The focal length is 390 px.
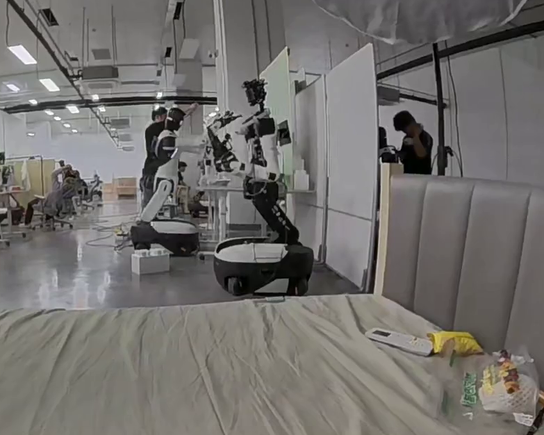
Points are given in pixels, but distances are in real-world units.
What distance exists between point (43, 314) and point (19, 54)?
728.3cm

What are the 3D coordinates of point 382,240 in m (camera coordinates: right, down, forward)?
(0.333, 0.058, 1.181)

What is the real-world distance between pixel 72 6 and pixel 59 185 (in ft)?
12.016

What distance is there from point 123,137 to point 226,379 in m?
6.989

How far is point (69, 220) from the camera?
599.3cm

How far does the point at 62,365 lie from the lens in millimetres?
580

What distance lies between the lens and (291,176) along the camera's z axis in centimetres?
385.8

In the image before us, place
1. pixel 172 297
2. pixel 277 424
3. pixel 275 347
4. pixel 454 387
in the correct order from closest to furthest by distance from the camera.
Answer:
pixel 277 424
pixel 454 387
pixel 275 347
pixel 172 297

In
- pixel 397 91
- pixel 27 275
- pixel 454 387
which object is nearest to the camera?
pixel 454 387

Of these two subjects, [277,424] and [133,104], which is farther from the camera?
[133,104]

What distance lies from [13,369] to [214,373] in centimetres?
35.7

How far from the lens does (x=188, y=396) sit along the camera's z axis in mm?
541

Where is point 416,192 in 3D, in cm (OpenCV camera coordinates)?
(38.6, -7.4, 103.3)

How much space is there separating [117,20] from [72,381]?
8131mm

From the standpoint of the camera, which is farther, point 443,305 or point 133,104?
point 133,104

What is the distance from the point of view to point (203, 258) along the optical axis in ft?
12.947

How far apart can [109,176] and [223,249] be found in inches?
184.72

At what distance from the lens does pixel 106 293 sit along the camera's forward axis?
2731 millimetres

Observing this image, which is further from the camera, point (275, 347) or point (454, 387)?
point (275, 347)

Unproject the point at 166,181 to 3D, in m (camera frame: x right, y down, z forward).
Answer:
(-1.044, -0.381, 3.904)

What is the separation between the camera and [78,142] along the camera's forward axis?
6.591 metres

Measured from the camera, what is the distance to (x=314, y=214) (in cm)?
389.8

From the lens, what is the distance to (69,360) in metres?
0.601
